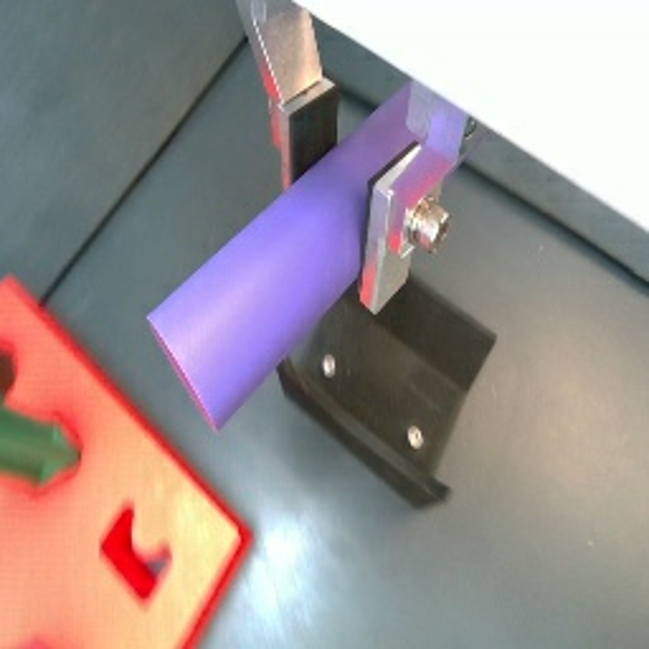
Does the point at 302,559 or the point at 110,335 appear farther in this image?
the point at 110,335

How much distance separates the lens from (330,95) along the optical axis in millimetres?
143

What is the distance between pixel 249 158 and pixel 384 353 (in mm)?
192

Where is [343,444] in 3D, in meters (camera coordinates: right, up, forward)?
(0.020, -0.065, 0.293)

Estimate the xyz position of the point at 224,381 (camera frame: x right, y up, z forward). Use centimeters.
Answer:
(-2.7, -1.2, 11.6)

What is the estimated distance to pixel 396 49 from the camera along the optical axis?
0.251 feet

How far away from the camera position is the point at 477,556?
0.906 feet

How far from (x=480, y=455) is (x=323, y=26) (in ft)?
1.075

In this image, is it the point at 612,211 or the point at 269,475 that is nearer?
the point at 269,475

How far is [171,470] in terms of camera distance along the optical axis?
9.85 inches

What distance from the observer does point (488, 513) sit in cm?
28.4

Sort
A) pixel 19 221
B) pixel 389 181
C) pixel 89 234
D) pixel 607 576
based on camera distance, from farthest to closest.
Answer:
pixel 89 234 → pixel 19 221 → pixel 607 576 → pixel 389 181

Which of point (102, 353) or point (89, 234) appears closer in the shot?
point (102, 353)

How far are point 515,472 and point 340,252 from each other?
0.758 feet

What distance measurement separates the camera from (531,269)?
338mm

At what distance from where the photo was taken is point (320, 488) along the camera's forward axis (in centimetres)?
29.3

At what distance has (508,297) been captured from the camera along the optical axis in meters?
0.331

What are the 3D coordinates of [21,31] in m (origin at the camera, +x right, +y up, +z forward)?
(-0.228, 0.172, 0.305)

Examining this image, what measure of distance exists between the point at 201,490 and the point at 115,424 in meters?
0.067

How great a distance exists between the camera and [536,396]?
307 mm

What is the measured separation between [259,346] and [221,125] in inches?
12.61

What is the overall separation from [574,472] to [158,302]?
343mm

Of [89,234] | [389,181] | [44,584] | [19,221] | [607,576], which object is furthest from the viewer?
[89,234]
